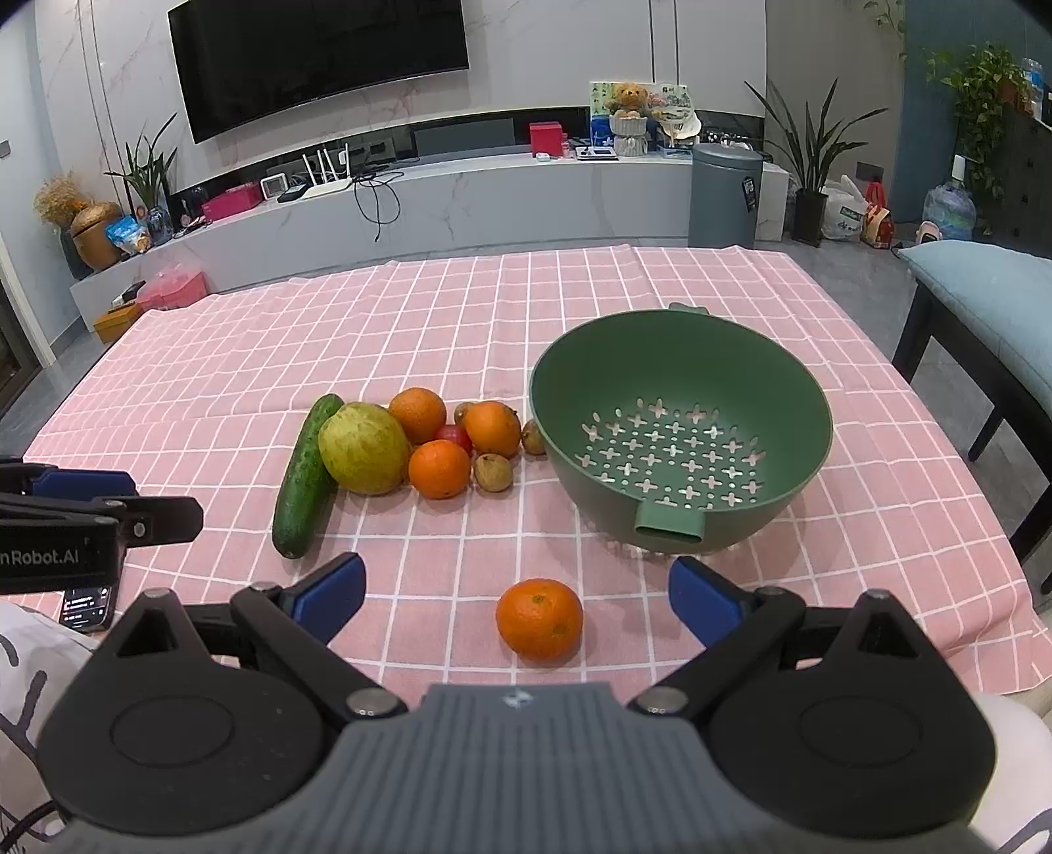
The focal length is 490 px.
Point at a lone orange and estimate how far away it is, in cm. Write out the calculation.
Position in the image: (540, 619)
Edges: (496, 622), (584, 622)
Span in the image = 584 − 496 = 88 px
Actual span ≈ 4.7 cm
Distance from the camera = focal length × actual span / span in the image = 490 × 4.7 / 88 = 26.2 cm
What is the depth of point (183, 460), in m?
0.411
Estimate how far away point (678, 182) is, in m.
1.554
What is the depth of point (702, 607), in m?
0.107
